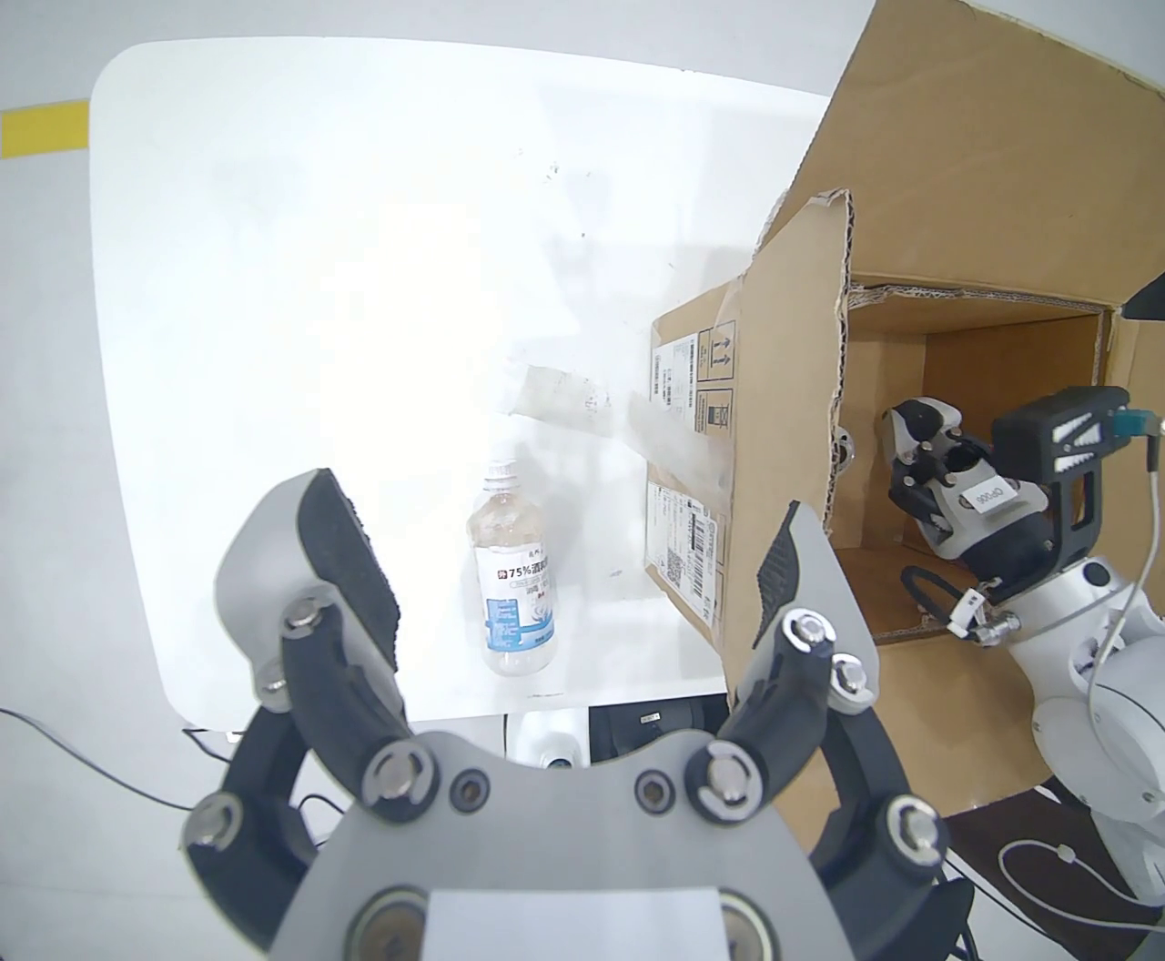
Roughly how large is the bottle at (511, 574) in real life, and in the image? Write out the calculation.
Actual span ≈ 18.5 cm
Opposite edges: (496, 457), (524, 675)
Apparent span = √((524 - 496)² + (675 - 457)²) = 220 px
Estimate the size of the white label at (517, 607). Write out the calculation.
Actual span ≈ 8.8 cm
Opposite edges: (510, 547), (523, 650)
Apparent span = √((523 - 510)² + (650 - 547)²) = 104 px
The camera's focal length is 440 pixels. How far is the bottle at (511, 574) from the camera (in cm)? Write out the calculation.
Distance = focal length × actual span / apparent span = 440 × 18.5 / 220 = 37.0 cm
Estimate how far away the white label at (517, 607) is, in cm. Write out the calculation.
Distance = focal length × actual span / apparent span = 440 × 8.8 / 104 = 37.2 cm
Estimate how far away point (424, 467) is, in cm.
38.3
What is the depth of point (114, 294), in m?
0.318
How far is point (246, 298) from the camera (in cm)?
33.5
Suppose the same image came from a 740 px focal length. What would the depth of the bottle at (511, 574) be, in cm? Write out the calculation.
Distance = focal length × actual span / apparent span = 740 × 18.5 / 220 = 62.2 cm
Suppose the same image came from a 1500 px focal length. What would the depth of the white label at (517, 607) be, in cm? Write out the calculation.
Distance = focal length × actual span / apparent span = 1500 × 8.8 / 104 = 126.9 cm
